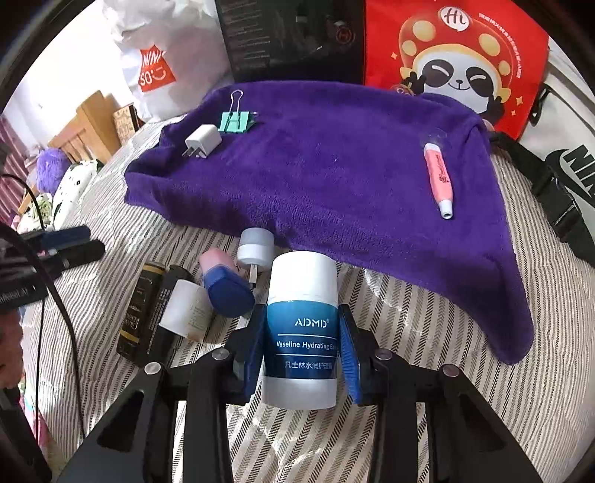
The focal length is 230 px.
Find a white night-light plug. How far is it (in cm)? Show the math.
Position in the image: (257, 249)
Opposite edges: (255, 227), (255, 282)
Apparent size = 282 - 227 = 55 px
True size ≈ 3.3 cm
Depth = focal length × true size / apparent size = 230 × 3.3 / 55 = 13.8 cm
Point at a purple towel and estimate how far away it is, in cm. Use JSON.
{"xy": [335, 178], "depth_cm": 17.5}
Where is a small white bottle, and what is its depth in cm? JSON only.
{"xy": [186, 308], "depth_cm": 11.2}
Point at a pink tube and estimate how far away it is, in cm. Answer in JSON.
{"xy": [439, 178], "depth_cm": 15.1}
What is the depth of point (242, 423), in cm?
9.9
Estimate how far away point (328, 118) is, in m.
0.226
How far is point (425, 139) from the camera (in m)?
0.194
